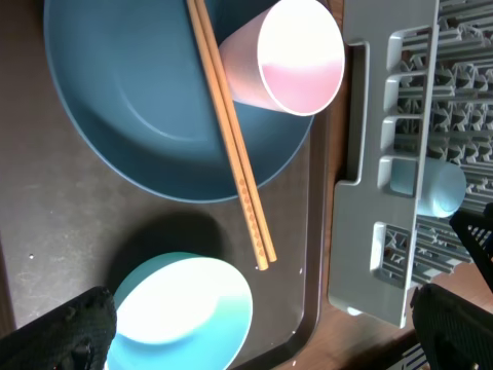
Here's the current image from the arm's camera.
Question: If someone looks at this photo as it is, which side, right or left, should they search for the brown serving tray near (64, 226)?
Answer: Left.

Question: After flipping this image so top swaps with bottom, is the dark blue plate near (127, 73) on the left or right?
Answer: Left.

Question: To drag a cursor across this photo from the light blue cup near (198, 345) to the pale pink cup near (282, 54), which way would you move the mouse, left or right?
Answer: Right.

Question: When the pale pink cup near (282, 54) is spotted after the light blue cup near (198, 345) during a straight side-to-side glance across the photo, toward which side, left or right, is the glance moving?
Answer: Right.

